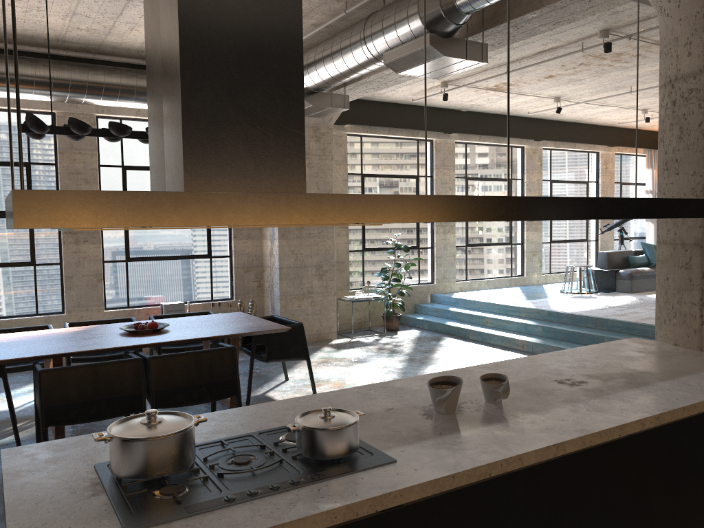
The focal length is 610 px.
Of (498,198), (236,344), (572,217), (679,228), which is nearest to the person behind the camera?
(498,198)

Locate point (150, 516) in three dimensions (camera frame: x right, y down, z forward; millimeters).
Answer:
(-518, 649, 1566)

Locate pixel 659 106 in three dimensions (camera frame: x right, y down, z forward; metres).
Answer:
(1.91, -0.98, 3.78)

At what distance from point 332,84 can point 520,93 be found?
4031 millimetres

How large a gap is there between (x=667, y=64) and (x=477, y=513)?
9.84 ft

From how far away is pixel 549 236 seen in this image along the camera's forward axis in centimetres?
1234

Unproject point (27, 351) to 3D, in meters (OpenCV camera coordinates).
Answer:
(-2.51, 0.68, 4.72)

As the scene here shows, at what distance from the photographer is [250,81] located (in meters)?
1.77

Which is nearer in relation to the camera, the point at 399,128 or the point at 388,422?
the point at 388,422

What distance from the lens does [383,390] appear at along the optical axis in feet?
9.01

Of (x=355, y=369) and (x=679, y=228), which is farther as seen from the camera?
(x=355, y=369)

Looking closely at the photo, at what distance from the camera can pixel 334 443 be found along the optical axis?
6.21 ft

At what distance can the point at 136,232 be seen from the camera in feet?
26.8

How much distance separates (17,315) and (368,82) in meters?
5.11

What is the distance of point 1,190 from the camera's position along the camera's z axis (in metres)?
7.36

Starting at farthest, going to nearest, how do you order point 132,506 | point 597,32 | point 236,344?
point 597,32 > point 236,344 > point 132,506

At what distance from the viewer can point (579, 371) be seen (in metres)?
3.02

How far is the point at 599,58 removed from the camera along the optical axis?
7.38m

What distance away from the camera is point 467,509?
1854 mm

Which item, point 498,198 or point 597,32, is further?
point 597,32

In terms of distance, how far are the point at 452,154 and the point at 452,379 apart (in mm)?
8841

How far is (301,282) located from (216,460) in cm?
685

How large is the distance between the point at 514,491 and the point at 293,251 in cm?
693
